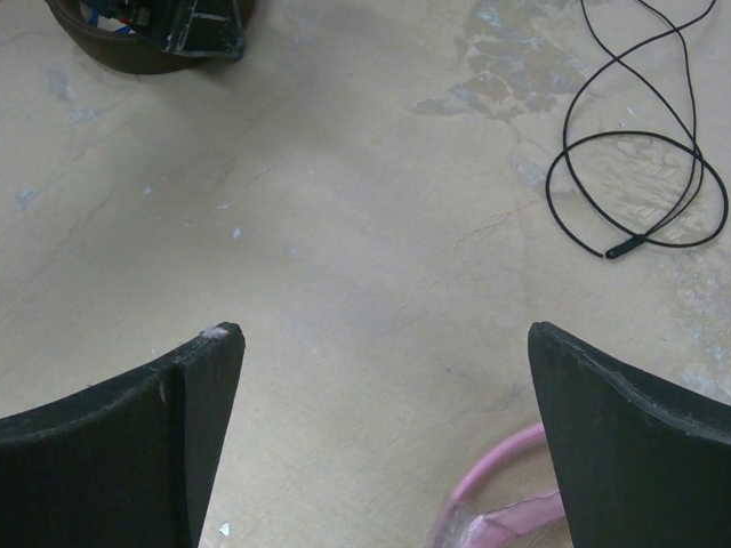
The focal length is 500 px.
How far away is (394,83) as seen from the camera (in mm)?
338

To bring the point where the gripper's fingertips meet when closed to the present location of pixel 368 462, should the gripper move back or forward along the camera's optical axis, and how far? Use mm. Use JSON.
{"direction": "forward", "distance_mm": 103}

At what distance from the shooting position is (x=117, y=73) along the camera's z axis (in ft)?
1.213

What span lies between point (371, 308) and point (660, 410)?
0.683 feet

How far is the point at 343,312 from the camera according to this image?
28.3cm

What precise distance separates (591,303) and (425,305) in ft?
0.301

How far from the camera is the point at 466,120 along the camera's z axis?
32.1 cm

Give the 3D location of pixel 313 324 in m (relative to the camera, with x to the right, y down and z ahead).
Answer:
(-0.029, 0.029, 0.283)

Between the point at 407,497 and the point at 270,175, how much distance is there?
8.20 inches

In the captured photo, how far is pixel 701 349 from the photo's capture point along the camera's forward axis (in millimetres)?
252

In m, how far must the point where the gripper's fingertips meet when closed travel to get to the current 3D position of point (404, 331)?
0.128

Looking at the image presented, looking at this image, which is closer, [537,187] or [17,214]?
[537,187]

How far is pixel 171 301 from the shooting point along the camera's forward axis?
298 mm

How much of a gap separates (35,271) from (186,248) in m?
0.097

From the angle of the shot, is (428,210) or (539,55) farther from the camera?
(539,55)

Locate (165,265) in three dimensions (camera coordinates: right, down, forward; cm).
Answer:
(-12.2, -0.5, 30.7)

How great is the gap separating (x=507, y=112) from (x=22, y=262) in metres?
0.324

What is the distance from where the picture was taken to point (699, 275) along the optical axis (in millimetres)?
267

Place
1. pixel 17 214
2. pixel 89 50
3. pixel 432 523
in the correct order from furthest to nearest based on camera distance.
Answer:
pixel 89 50, pixel 17 214, pixel 432 523

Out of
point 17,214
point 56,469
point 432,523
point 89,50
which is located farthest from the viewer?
point 89,50

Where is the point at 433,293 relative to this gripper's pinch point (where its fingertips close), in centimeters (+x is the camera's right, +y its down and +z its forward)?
(3.3, -0.6, 13.2)

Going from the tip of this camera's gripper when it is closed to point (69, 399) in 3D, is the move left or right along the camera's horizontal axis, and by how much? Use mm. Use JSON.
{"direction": "left", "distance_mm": 58}

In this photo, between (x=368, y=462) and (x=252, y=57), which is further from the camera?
(x=252, y=57)

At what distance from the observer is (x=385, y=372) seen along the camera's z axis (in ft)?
0.879

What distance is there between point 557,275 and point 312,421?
0.519 feet

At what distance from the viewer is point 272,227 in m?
0.308

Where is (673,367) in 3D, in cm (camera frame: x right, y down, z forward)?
(16.2, 4.9, 25.1)
